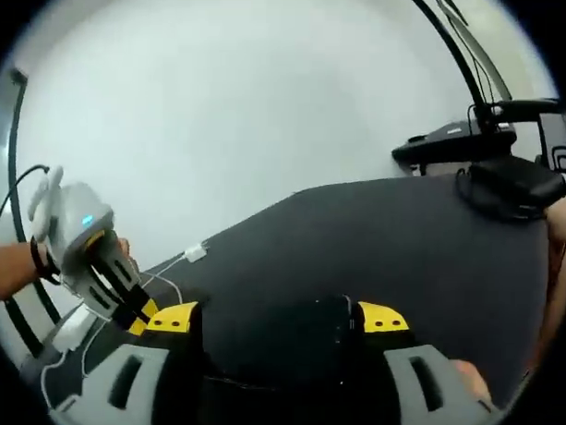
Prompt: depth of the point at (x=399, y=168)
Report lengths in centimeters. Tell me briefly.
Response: Relative to the camera, the point at (x=399, y=168) sits at a depth of 90.4 cm.

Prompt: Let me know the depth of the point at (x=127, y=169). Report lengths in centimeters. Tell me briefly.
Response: The distance between the lens and the point at (x=127, y=169) is 50.0 cm.

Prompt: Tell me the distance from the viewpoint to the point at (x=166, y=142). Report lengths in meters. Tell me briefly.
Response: Along the camera's viewing axis, the point at (x=166, y=142) is 0.545 m out.

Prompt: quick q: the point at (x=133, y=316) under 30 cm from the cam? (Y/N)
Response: Y

